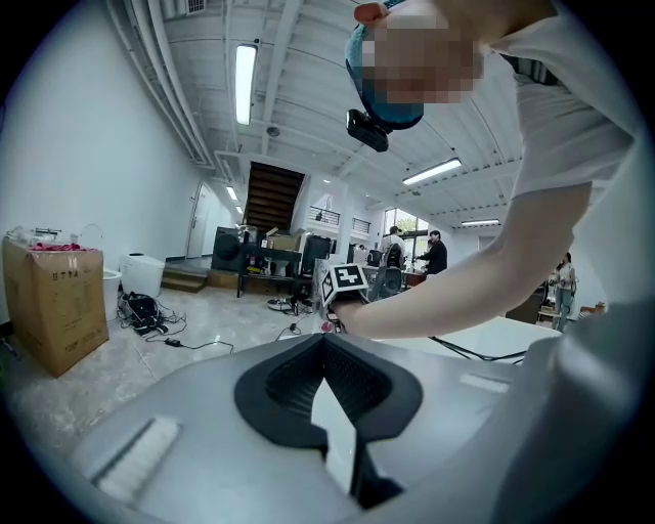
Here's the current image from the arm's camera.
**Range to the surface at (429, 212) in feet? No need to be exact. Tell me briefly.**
Roughly 14ft from the viewpoint.

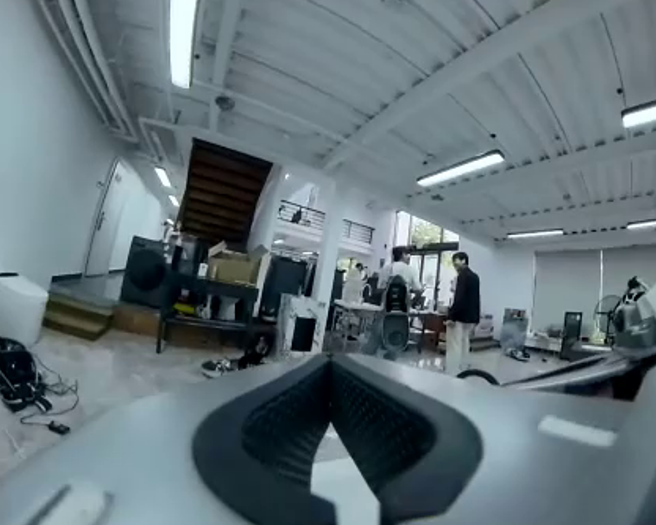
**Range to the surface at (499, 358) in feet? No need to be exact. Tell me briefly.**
Roughly 13ft from the viewpoint.

